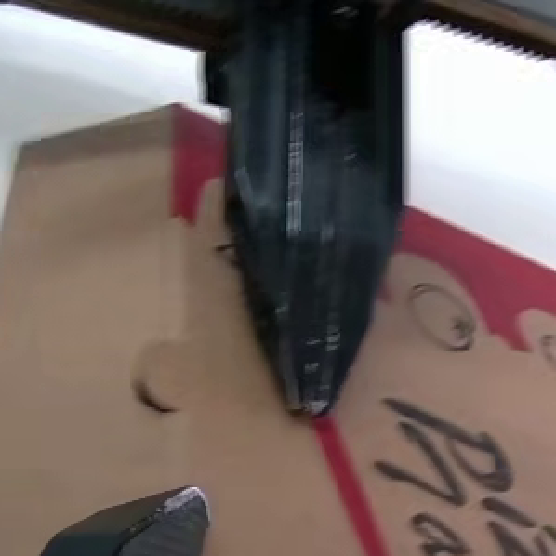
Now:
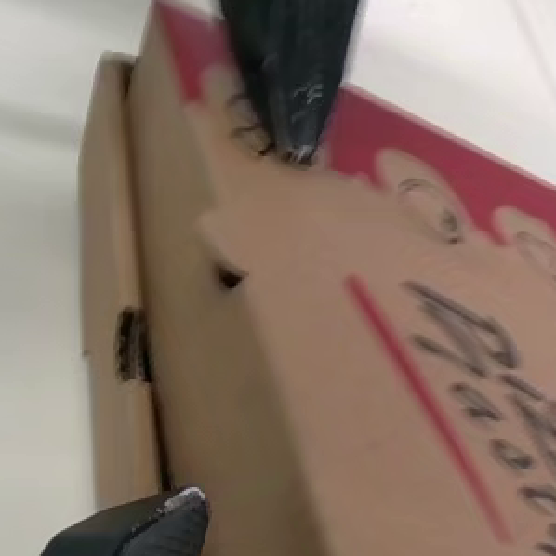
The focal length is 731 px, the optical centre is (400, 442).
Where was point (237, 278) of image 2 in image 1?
[168, 410]
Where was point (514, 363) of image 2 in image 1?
[505, 485]
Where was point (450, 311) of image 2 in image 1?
[433, 431]
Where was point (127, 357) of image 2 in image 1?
moved
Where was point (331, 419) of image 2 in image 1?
out of view
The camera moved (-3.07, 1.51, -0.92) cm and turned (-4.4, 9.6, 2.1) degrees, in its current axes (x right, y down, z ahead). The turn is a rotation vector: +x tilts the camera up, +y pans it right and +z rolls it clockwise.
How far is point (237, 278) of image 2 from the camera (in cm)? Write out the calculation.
In image 1: (168, 410)
Lens distortion: small
Corrected for the turn = (168, 410) rotated by (4.4, -9.6, -2.1) degrees = (20, 361)
Shift in x = 20 - 237 = -217 px
Pixels from centre = 20 - 400 = -380 px
Depth = (focal length * move right - pixels from centre * move ahead) / shift = (731 * (-3.07) - (-380) * (-0.92)) / (-217) = (-2244.17 - 349.6) / (-217) = -2593.77 / (-217) = 12.0 cm
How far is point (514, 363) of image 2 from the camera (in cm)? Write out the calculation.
In image 1: (505, 485)
Lens distortion: small
Corrected for the turn = (505, 485) rotated by (4.4, -9.6, -2.1) degrees = (382, 427)
Shift in x = 382 - 514 = -132 px
Pixels from centre = 382 - 400 = -18 px
Depth = (focal length * move right - pixels from centre * move ahead) / shift = (731 * (-3.07) - (-18) * (-0.92)) / (-132) = (-2244.17 - 16.56) / (-132) = -2260.73 / (-132) = 17.1 cm
